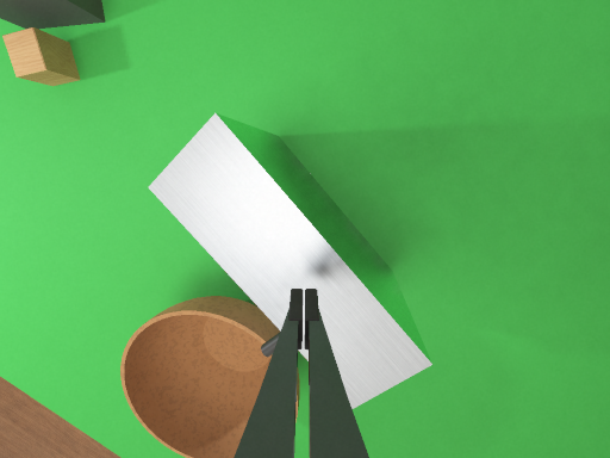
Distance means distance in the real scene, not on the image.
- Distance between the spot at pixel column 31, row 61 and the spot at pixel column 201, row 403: 40 cm
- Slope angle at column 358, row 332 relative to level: 0 deg
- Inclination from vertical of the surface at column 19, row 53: 90 deg
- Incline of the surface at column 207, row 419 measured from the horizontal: 69 deg
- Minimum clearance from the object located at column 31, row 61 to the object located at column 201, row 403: 25 cm
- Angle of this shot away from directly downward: 16 deg
